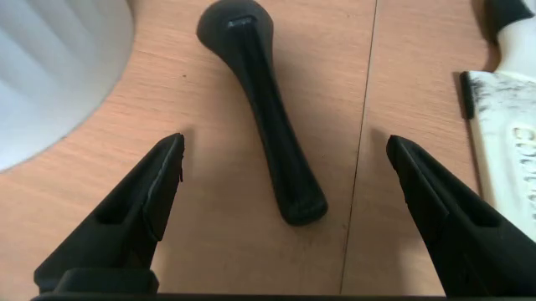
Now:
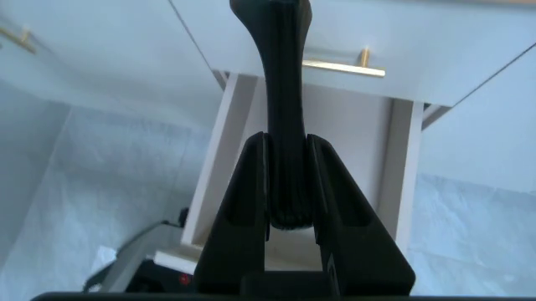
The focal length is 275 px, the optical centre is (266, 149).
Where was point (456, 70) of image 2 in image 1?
out of view
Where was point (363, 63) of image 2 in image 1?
out of view
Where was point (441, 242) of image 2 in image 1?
out of view
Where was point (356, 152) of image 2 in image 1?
out of view
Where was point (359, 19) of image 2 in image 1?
out of view
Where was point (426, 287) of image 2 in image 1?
out of view
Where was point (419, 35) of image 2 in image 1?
out of view
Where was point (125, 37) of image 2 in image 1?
out of view
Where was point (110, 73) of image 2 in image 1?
out of view
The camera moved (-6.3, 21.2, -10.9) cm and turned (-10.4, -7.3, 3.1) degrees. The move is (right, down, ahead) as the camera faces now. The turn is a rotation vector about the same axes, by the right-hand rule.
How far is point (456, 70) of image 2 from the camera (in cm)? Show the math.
In image 1: out of view, so can't triangulate
Depth ≈ 33.9 cm
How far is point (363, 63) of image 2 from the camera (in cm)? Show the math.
In image 1: out of view, so can't triangulate
Depth ≈ 35.2 cm
